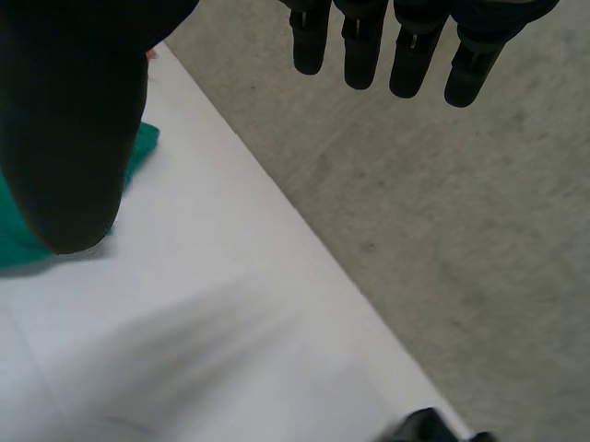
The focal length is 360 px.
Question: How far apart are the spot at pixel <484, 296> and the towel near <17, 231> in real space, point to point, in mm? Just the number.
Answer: 648

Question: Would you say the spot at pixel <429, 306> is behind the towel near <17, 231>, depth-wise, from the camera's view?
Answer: Yes

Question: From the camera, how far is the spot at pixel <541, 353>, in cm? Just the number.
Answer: 57.8

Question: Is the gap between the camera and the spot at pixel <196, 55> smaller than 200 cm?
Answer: Yes

